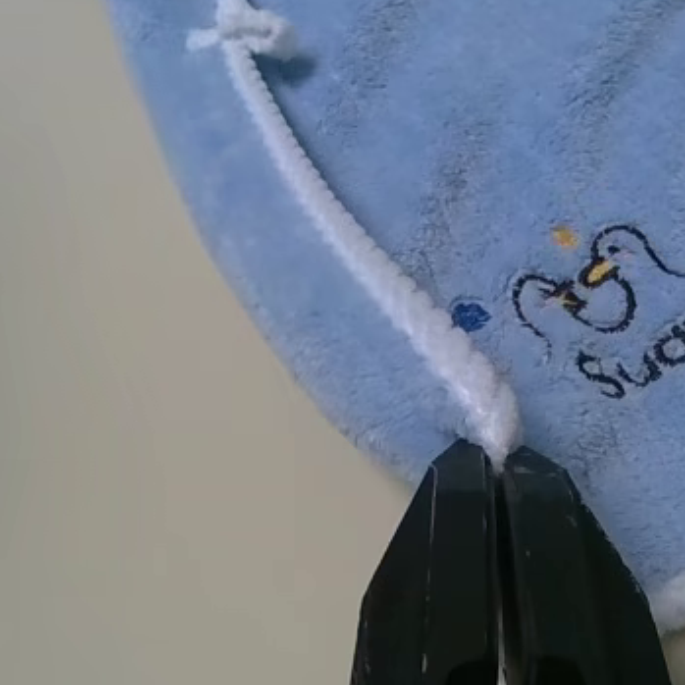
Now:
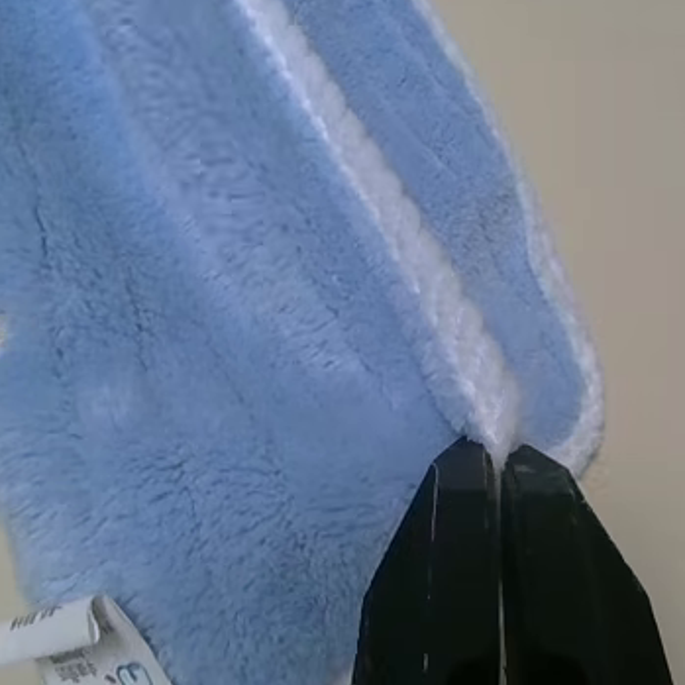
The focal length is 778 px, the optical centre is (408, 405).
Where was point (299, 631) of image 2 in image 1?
hidden
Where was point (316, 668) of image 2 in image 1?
hidden
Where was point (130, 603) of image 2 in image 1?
hidden
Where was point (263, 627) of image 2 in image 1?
hidden
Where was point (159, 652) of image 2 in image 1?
hidden
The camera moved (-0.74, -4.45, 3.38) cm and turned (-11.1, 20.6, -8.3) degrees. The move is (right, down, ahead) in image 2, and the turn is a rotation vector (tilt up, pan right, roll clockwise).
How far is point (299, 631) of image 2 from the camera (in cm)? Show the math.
Match in image 1: hidden, so can't triangulate
Depth ≈ 12.6 cm
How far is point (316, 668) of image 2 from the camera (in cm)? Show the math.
Match in image 1: hidden, so can't triangulate
Depth ≈ 12.6 cm
